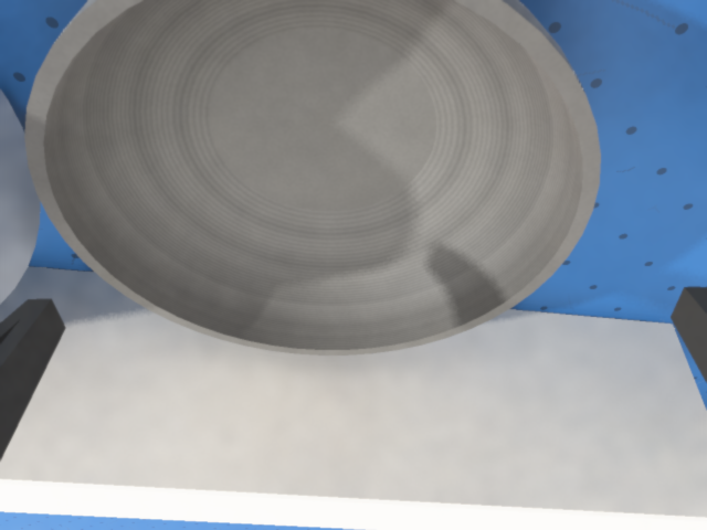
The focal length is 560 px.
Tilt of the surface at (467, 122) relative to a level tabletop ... 25 deg
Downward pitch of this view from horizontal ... 38 deg
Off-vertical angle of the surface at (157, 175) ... 57 deg
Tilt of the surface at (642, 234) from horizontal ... 0 deg
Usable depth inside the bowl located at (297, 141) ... 3cm
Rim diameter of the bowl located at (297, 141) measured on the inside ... 10cm
